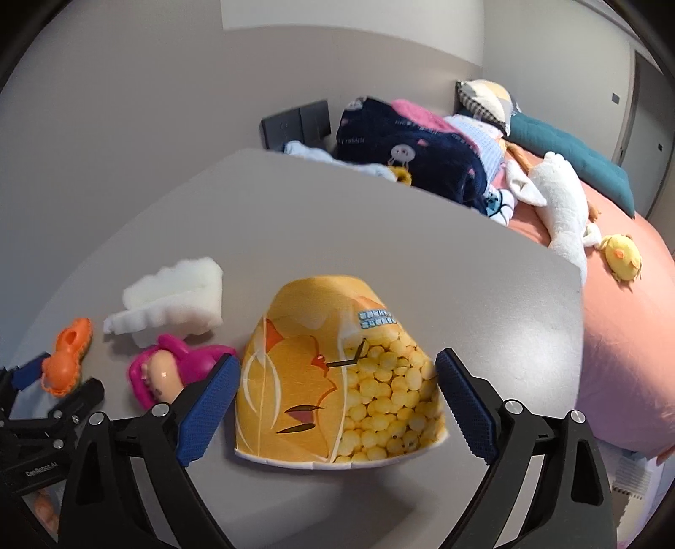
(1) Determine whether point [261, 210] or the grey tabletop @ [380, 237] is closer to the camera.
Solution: the grey tabletop @ [380, 237]
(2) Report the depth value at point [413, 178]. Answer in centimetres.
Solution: roughly 39 centimetres
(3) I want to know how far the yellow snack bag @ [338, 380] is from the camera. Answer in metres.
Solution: roughly 0.10 metres
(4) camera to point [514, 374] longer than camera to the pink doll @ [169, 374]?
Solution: yes
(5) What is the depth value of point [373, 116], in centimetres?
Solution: roughly 42 centimetres
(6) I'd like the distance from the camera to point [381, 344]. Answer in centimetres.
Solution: roughly 10 centimetres
